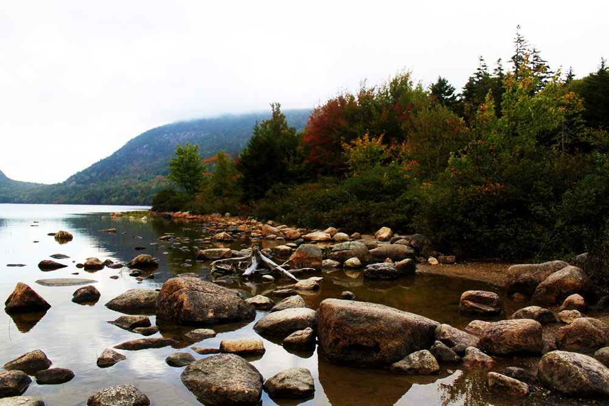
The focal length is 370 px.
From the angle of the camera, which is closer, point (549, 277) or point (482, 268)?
point (549, 277)

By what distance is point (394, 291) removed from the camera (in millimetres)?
8867

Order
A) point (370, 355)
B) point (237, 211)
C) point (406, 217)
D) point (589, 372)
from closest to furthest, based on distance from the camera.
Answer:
point (589, 372) → point (370, 355) → point (406, 217) → point (237, 211)

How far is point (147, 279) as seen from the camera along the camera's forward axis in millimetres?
9961

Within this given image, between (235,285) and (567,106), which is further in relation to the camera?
(567,106)

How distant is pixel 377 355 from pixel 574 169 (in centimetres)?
961

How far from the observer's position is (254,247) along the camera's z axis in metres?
11.3

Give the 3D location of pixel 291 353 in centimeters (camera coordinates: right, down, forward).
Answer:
(-19, 218, 535)

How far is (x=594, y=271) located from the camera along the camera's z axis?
7301mm

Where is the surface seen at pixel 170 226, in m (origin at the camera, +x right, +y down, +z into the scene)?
(-11.09, 1.91, 30.61)

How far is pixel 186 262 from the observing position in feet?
42.0

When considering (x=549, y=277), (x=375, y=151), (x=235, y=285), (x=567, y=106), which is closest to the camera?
(x=549, y=277)

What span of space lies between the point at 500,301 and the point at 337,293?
3389mm

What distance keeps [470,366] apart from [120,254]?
13504mm

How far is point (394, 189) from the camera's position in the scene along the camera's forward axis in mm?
21938

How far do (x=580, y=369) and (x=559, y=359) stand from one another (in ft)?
0.67

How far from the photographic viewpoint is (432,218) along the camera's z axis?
12773mm

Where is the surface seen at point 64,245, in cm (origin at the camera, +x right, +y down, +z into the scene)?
(-1155, 202, 1781)

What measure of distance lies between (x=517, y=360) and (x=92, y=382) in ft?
17.3

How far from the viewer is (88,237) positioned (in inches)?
844

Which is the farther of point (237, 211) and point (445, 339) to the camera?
point (237, 211)

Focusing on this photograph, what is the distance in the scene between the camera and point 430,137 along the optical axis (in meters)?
20.2

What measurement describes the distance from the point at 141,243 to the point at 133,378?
1528 centimetres
